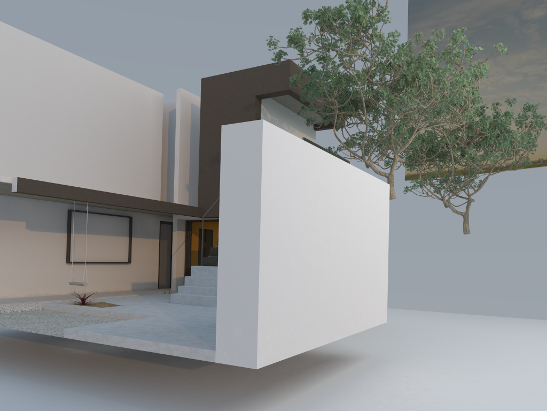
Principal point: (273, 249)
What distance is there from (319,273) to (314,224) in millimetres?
593

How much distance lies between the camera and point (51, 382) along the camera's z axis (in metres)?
6.15

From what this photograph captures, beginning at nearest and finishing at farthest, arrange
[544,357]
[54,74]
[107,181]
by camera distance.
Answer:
[544,357], [54,74], [107,181]

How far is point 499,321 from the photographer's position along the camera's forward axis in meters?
13.8

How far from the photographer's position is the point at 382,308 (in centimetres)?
785

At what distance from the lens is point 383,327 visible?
12016 mm

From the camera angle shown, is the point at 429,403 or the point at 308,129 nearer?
the point at 429,403

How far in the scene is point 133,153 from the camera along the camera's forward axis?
13.1 metres

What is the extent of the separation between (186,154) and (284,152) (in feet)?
31.1

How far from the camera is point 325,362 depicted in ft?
25.4

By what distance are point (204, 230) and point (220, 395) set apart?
9.24 metres

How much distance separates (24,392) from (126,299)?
420cm

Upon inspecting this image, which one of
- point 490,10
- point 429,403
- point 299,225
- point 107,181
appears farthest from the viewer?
point 490,10

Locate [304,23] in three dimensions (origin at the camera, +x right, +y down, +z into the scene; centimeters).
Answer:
(58, -430, 896)

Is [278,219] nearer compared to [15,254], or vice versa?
[278,219]

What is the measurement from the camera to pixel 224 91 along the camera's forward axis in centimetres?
1237

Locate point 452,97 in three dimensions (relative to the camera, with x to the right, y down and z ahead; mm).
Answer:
(4348, -3704, 11477)

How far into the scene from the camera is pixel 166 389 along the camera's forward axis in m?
5.96

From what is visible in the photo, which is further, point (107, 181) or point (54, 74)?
point (107, 181)

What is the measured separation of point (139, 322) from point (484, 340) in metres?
7.58

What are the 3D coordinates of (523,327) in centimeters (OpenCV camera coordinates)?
(665, 206, 1256)

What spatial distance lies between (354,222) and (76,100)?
27.3 feet

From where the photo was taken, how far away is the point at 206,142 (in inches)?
497
